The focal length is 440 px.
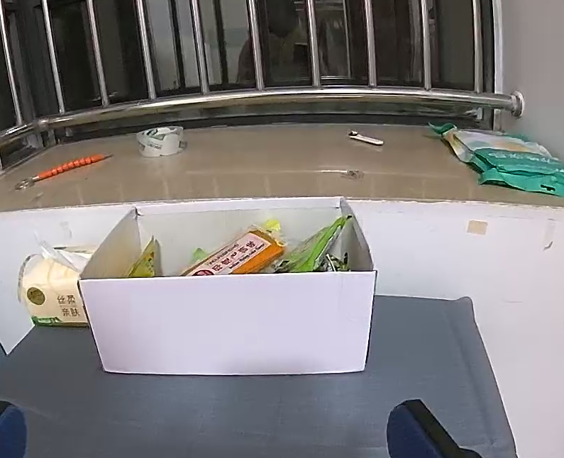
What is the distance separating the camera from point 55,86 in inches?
37.82

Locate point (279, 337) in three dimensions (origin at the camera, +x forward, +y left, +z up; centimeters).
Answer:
(41.4, 0.1, -10.5)

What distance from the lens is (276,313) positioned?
15.88 inches

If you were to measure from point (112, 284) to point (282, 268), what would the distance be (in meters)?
0.19

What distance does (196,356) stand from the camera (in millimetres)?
423

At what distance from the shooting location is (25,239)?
0.63 metres

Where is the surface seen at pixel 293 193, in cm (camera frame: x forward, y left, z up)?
(59.3, -1.6, 4.8)

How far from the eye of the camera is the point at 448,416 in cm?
37.2

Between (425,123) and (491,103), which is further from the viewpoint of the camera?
(425,123)

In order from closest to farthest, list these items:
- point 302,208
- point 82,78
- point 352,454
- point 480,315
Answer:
point 352,454 < point 302,208 < point 480,315 < point 82,78

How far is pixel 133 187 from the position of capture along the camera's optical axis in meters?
0.66

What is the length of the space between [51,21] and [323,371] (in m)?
1.02

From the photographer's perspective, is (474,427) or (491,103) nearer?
(474,427)

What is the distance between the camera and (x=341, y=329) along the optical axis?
1.350 feet

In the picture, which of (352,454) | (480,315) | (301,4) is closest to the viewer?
(352,454)

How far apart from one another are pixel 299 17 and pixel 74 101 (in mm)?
595

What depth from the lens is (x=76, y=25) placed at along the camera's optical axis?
0.92 m

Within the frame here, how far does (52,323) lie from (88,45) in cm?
75.8

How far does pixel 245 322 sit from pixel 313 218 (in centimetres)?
21.7

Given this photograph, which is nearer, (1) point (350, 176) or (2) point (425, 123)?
(1) point (350, 176)

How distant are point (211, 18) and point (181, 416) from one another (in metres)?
0.87

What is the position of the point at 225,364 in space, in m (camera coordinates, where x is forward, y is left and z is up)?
(0.427, 0.055, -0.137)

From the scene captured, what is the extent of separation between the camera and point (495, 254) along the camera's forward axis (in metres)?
0.59
